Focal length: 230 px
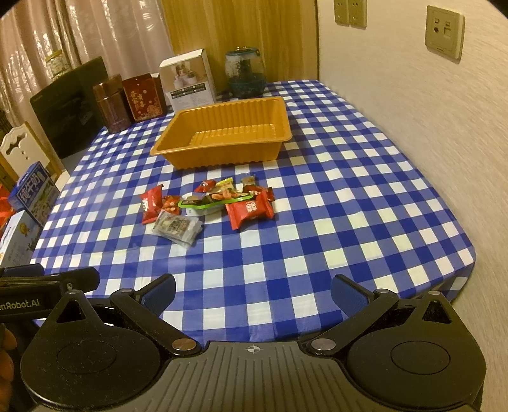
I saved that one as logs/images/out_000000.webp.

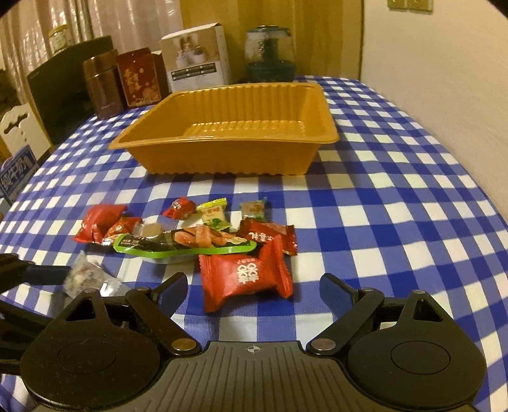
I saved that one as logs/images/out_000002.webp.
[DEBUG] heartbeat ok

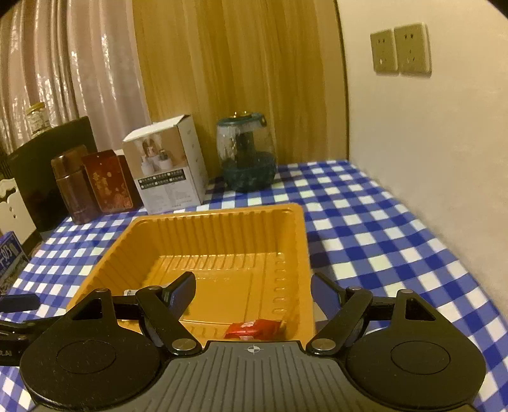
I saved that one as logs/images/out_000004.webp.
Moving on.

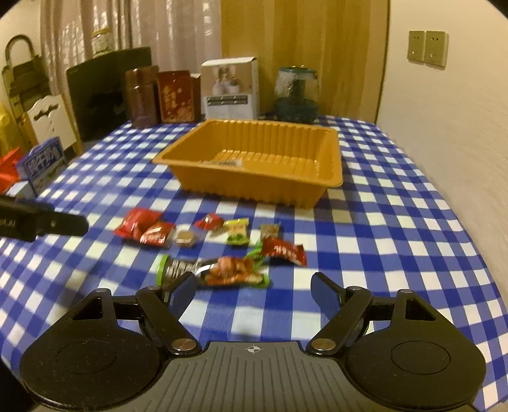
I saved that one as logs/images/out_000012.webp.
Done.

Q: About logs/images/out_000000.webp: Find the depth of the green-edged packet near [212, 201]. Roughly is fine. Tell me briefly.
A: About 35cm from the camera.
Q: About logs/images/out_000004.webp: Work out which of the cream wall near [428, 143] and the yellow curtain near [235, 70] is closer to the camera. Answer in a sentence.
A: The cream wall is in front.
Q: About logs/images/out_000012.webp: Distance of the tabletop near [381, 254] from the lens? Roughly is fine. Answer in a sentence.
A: I'd say 27cm.
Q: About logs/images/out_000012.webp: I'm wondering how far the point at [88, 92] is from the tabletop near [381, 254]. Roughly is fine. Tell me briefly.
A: Straight line: 113cm.
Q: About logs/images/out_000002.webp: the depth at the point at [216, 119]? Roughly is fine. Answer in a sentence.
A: The point at [216, 119] sits about 40cm away.
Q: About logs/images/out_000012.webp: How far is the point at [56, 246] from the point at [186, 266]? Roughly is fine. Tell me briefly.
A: Somewhere around 24cm.
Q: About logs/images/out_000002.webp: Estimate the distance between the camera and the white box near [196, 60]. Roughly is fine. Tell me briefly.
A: Somewhere near 44cm.
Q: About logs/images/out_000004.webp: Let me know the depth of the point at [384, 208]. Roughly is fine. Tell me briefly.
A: About 40cm from the camera.
